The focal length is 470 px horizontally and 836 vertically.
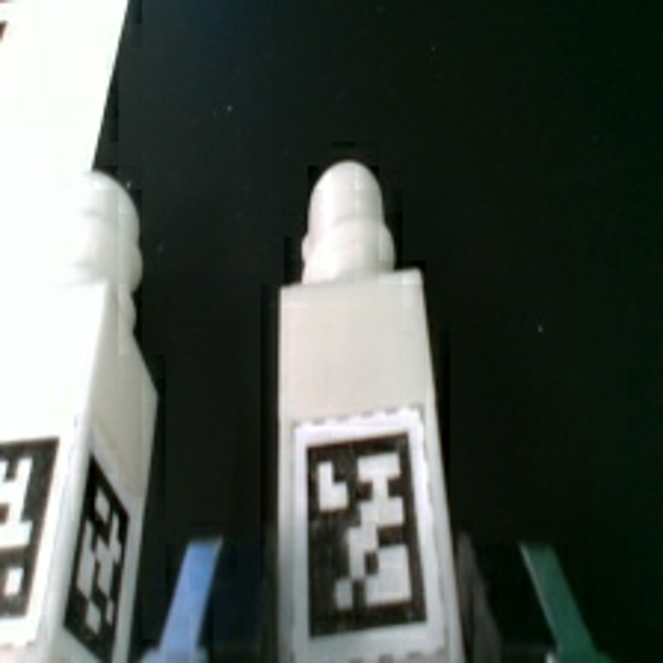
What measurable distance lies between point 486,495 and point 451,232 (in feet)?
0.161

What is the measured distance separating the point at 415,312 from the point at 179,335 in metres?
0.073

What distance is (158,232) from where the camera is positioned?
0.483 ft

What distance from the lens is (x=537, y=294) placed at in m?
0.134

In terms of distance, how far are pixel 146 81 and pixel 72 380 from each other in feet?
0.339

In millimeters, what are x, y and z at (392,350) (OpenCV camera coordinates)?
(11, 3, 89)

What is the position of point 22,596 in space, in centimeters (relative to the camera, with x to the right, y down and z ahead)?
(-5.0, 2.4, 7.5)

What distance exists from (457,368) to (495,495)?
0.022 meters

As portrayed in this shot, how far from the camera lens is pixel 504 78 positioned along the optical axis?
0.546 ft

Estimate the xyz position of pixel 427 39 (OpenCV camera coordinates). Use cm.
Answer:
(3.4, -6.0, 17.5)

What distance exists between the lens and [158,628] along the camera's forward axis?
106 mm

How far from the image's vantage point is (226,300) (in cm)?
13.8

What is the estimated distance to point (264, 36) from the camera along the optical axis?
180 millimetres

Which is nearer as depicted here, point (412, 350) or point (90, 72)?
point (412, 350)

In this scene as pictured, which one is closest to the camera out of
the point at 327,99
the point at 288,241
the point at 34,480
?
the point at 34,480

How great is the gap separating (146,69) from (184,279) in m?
0.062

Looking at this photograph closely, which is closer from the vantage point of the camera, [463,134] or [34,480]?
[34,480]

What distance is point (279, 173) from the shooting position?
15.5 centimetres

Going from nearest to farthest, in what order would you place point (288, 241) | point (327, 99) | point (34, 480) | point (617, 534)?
point (34, 480), point (617, 534), point (288, 241), point (327, 99)

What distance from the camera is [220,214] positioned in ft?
0.489

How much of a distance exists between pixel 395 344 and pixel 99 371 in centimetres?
5.5

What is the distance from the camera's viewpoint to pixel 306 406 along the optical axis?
84mm

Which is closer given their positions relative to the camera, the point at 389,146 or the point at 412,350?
the point at 412,350
